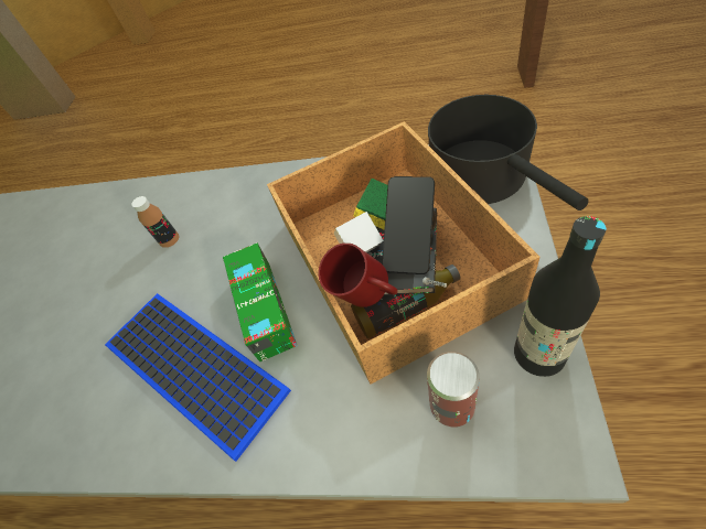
extra camera distance the spot at pixel x=322, y=112 compared to the keyboard @ x=199, y=375: 62.8in
extra camera distance the spot at pixel x=408, y=159 compared to the mug @ x=349, y=272: 8.0in
extra camera distance the spot at pixel x=289, y=258 compared to the box @ x=258, y=303: 5.4in
extra camera distance the spot at pixel x=525, y=77 compared to the spot at pixel x=383, y=301: 55.8in
the box @ x=258, y=303 distance from the mug @ x=349, y=272: 6.4in
the spot at pixel x=328, y=406 camera range: 27.3in
the spot at pixel x=296, y=271 distance to camera: 33.8in
